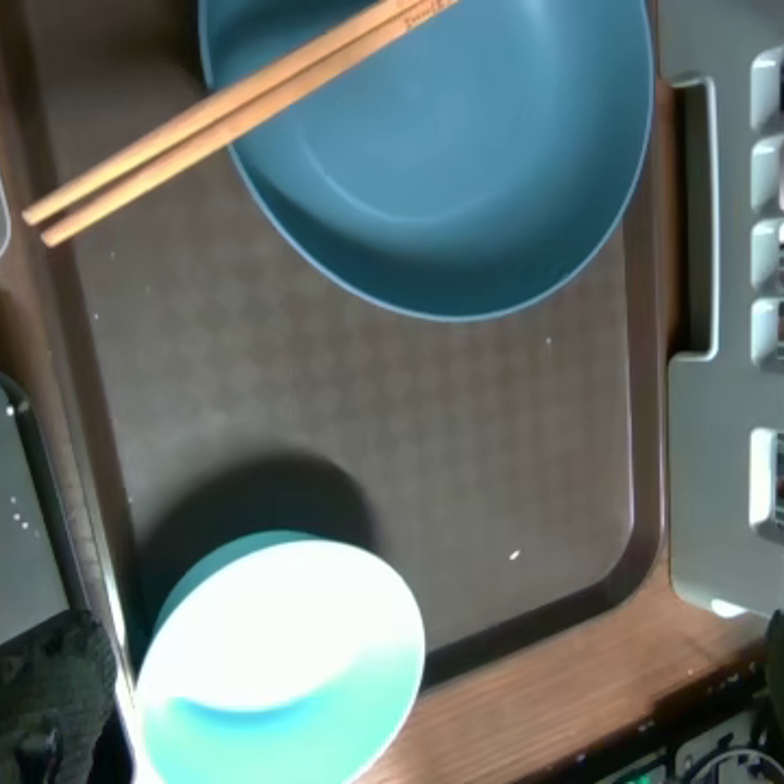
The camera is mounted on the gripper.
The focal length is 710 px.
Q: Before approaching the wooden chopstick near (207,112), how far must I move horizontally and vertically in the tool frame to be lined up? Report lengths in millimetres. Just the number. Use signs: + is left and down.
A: (72, -54)
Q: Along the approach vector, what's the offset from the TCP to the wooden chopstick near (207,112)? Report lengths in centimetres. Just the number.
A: 17.0
